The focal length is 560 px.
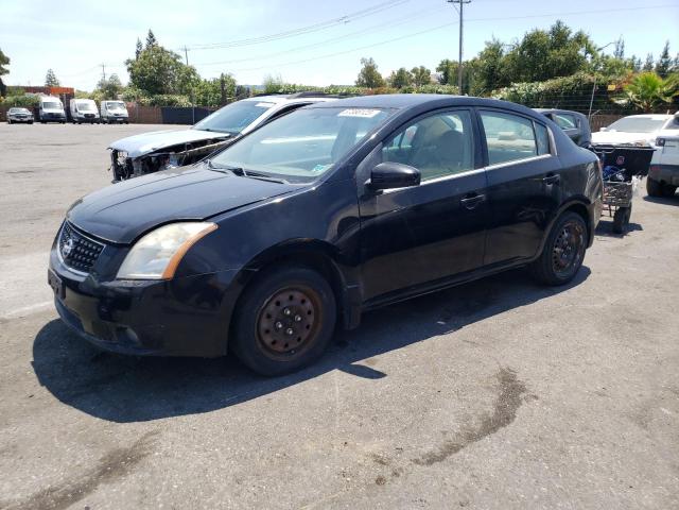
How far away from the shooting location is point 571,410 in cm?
321

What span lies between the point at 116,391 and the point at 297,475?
1.31m

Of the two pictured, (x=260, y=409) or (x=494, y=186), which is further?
(x=494, y=186)

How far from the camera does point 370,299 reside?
383cm

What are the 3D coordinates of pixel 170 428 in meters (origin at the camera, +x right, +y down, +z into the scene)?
(-0.88, 0.90, 2.93)

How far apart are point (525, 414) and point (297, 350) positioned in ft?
4.58

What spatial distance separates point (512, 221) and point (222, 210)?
251 centimetres

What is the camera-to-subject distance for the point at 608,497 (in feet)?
8.21

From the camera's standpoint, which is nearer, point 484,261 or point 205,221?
point 205,221

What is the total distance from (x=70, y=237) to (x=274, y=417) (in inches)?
66.1

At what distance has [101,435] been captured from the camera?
2850mm

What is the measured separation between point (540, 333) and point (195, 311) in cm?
264

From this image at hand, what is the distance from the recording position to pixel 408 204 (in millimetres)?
3869

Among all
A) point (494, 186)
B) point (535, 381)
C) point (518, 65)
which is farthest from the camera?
point (518, 65)

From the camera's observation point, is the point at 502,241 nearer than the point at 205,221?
No

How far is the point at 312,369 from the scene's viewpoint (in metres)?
3.62

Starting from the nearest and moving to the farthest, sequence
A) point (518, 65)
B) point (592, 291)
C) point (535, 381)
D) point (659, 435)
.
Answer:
1. point (659, 435)
2. point (535, 381)
3. point (592, 291)
4. point (518, 65)

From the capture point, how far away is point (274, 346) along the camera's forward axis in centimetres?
343

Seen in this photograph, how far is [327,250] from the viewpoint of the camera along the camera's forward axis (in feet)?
11.5

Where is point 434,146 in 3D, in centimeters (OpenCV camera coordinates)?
(71, -82, 421)

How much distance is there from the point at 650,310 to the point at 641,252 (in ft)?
7.46

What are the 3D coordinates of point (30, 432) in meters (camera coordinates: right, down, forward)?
(-1.57, 0.90, 2.86)

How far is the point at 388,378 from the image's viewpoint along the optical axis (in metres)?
3.52
